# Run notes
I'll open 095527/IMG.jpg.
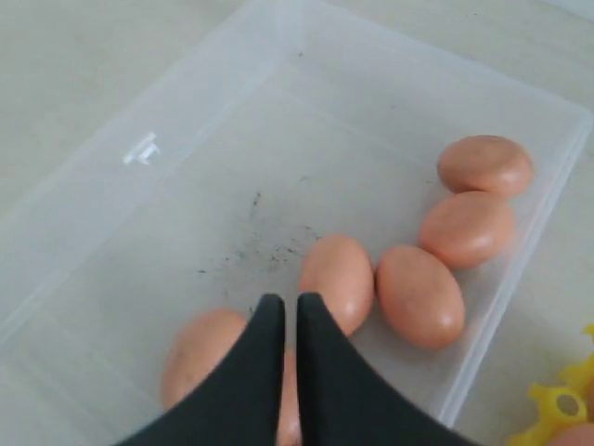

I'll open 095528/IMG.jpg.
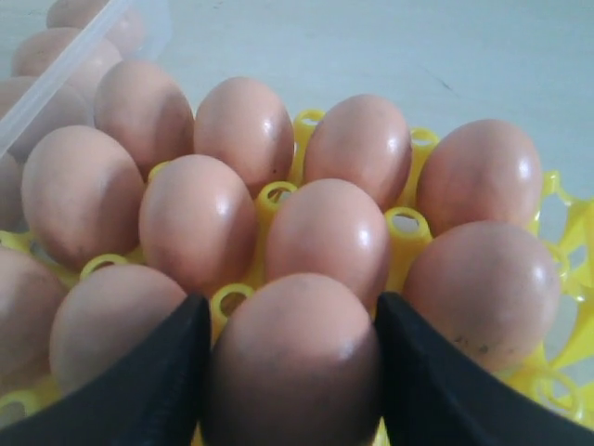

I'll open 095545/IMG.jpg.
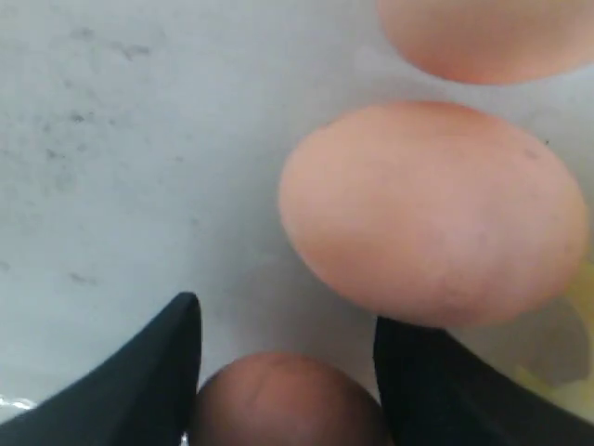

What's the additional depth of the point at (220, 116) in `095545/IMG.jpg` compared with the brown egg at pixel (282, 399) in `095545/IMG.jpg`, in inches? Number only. 0.8
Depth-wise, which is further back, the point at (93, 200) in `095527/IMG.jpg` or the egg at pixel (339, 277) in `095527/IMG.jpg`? point at (93, 200) in `095527/IMG.jpg`
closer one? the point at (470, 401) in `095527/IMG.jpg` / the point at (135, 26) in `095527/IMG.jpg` point at (470, 401) in `095527/IMG.jpg`
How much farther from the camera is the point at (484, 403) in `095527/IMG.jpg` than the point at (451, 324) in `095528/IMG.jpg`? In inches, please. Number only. 4.5
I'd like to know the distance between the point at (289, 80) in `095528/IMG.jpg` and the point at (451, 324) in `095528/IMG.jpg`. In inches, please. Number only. 8.5
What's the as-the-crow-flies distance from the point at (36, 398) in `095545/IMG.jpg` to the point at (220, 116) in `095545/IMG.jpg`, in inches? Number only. 4.4
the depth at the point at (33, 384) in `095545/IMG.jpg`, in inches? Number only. 5.7
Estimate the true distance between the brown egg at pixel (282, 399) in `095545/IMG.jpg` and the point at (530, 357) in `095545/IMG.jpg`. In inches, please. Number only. 3.1
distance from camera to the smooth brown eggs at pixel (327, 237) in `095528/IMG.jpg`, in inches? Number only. 5.3
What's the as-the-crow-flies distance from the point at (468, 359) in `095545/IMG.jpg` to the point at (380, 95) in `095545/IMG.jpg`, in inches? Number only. 2.4
